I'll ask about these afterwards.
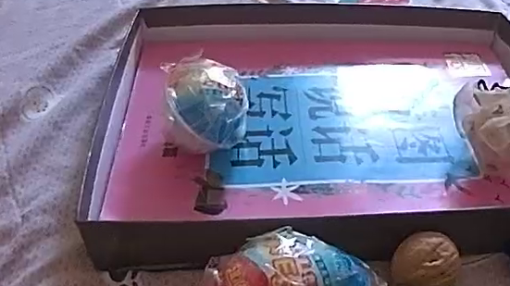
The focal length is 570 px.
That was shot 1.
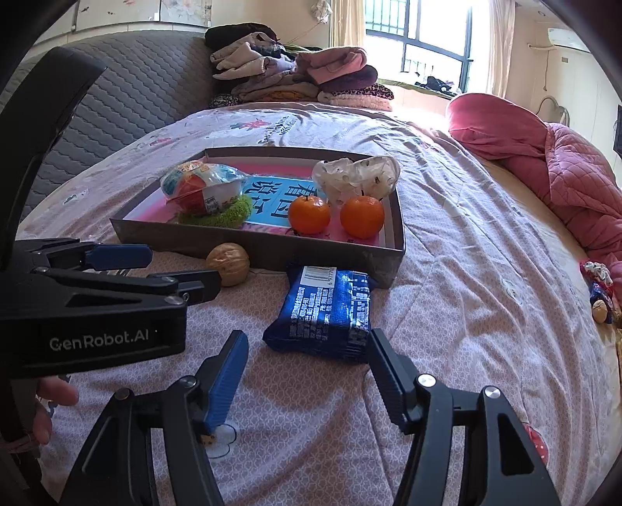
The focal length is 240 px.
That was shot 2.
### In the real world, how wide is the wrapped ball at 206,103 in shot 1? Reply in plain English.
The physical width of the wrapped ball at 206,103 in shot 1 comes out to 4.6 centimetres.

